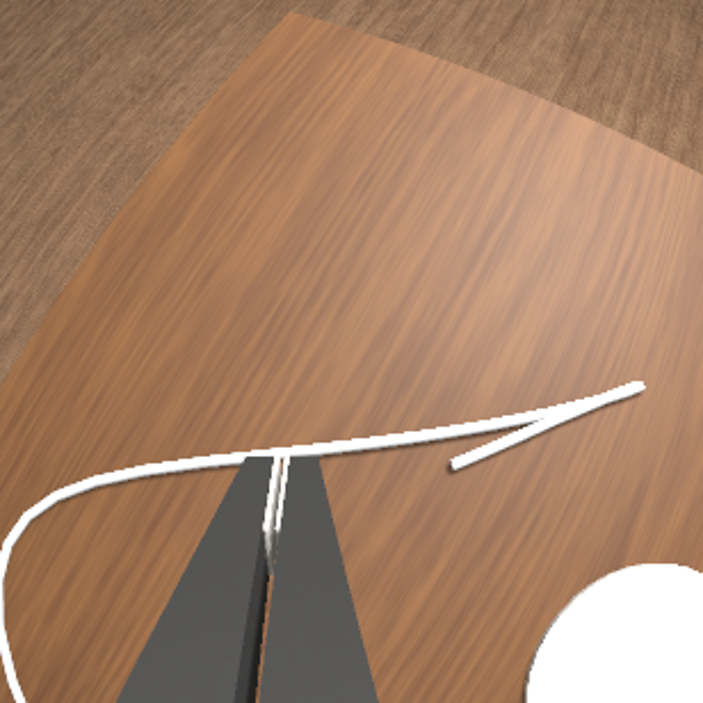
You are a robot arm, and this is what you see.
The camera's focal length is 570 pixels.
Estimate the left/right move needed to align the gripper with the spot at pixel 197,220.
left: 5.3 cm

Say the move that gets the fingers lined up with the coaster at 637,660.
right: 11.8 cm and down: 11.6 cm

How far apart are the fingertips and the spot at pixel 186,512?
12.3 cm

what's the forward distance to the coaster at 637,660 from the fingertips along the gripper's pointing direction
2.4 cm

